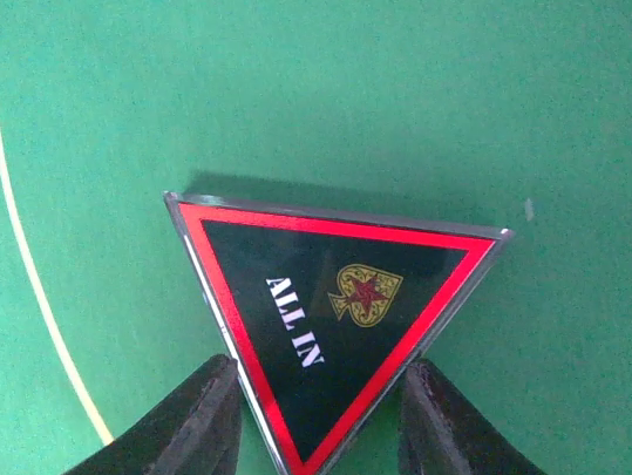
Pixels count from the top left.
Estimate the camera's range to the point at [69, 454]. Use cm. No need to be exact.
about 11cm
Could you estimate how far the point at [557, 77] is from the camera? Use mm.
about 92mm
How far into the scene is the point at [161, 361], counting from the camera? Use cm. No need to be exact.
about 10cm
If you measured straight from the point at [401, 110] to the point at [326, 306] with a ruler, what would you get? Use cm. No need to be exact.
about 4cm
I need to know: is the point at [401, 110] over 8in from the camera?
no
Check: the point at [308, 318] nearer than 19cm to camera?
yes
